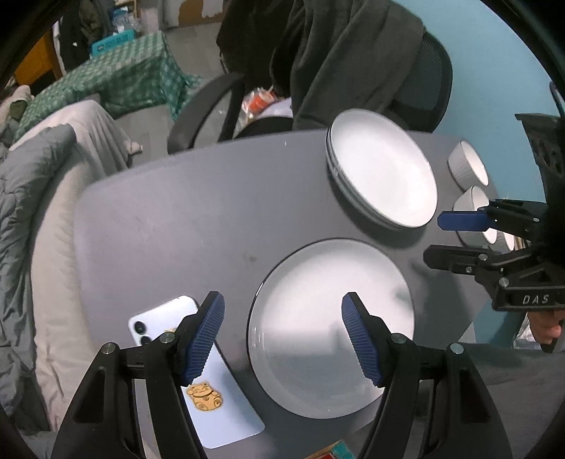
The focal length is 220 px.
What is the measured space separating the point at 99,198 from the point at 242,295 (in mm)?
181

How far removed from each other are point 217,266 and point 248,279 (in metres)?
0.029

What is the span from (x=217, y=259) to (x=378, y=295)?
6.20 inches

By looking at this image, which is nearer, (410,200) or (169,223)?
(169,223)

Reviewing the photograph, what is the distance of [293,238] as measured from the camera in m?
0.203

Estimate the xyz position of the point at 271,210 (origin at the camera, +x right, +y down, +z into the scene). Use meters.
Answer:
(-0.010, -0.025, 0.205)

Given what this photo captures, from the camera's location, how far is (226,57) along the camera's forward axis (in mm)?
965

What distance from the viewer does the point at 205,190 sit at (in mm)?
195

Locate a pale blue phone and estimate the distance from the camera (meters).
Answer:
[230,413], 0.140 meters

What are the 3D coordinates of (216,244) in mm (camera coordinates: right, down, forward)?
(-57, 6, 184)

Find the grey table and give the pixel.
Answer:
(184, 219)

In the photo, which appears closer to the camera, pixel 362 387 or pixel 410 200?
pixel 362 387

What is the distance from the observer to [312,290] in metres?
0.186

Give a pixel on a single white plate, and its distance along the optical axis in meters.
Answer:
(332, 325), 0.186 meters

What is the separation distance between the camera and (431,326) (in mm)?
215

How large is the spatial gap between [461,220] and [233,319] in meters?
0.213

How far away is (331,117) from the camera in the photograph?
477mm

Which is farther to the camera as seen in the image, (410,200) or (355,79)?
(355,79)

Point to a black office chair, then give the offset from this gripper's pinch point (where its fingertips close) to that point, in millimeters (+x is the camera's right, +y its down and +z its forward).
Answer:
[417,85], offset (323, -397, 214)

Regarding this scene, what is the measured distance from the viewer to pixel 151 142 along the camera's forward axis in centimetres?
88.5

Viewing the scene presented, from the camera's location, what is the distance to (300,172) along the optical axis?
8.90 inches
